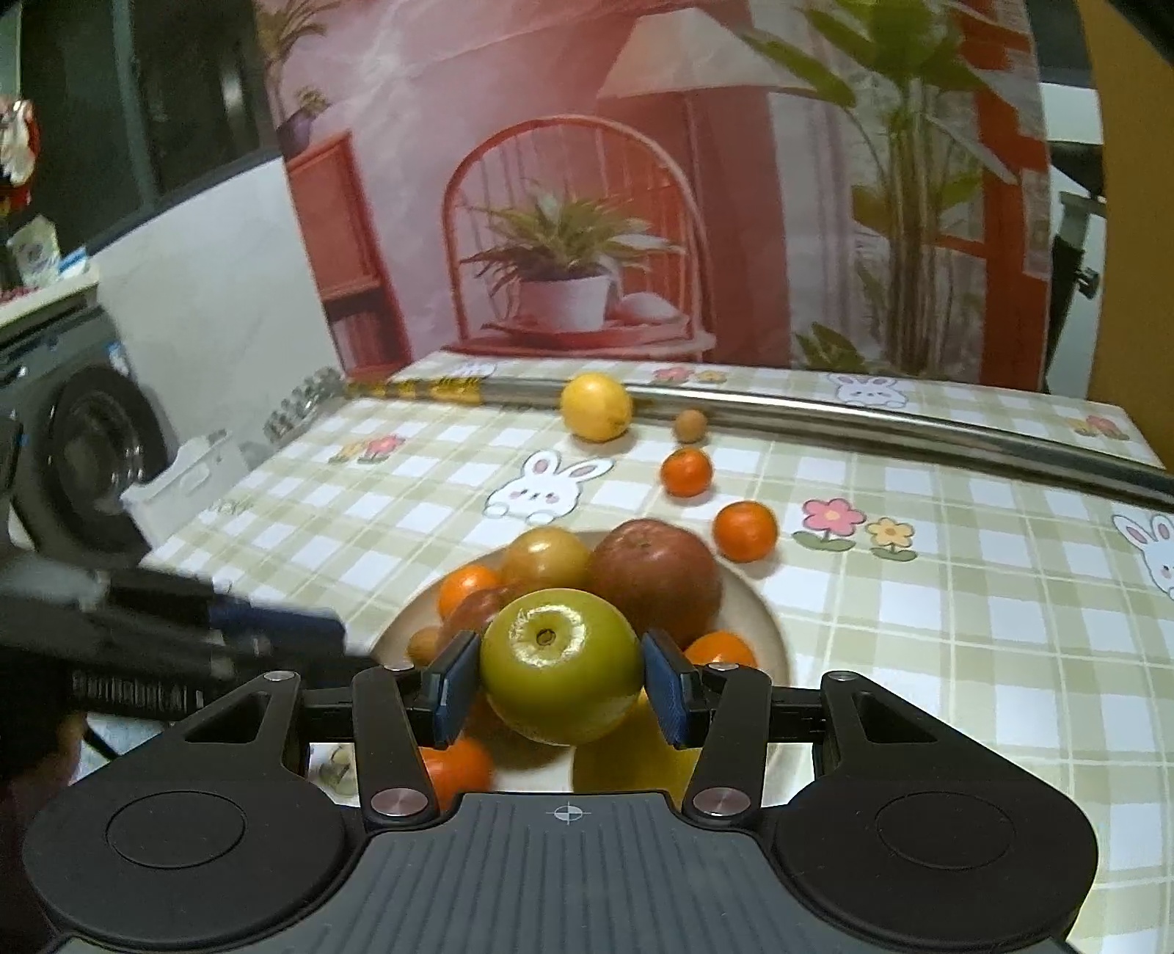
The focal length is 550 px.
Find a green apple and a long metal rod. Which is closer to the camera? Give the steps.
Green apple: at (560, 654), depth: about 13.0 cm
Long metal rod: at (878, 432), depth: about 35.5 cm
Compare the depths: 13.0 < 35.5
Closer to the camera: green apple
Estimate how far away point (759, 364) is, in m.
0.73
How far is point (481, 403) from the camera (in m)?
0.55
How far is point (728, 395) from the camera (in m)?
0.42
